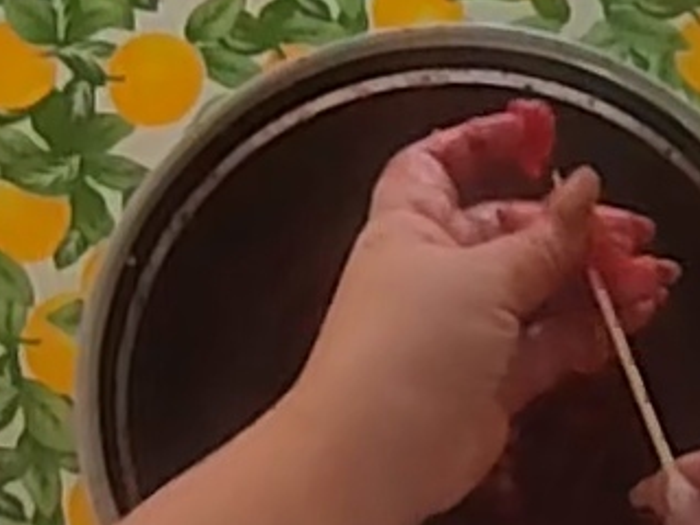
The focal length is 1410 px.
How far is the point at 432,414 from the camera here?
16.34 inches

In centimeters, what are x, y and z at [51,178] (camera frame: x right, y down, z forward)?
(-14.6, -4.1, 71.7)

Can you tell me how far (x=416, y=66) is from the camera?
1.860 ft

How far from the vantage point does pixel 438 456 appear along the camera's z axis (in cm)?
42.2

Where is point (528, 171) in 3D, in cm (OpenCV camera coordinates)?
(6.4, -3.3, 50.5)

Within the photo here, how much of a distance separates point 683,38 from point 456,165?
25.8 cm

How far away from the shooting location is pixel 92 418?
52.7 centimetres

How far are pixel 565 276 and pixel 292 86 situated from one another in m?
0.16

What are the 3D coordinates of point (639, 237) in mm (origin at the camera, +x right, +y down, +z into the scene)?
(96, -9, 463)

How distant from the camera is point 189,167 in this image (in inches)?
21.98

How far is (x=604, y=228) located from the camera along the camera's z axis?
458 millimetres

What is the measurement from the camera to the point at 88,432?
1.717 feet

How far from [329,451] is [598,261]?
12.0 centimetres

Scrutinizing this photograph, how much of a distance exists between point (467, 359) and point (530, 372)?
56mm

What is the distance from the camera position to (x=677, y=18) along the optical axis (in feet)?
2.32

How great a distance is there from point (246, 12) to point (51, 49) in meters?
0.10

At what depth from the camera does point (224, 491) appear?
0.40 m

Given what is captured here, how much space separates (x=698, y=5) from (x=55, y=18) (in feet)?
1.07
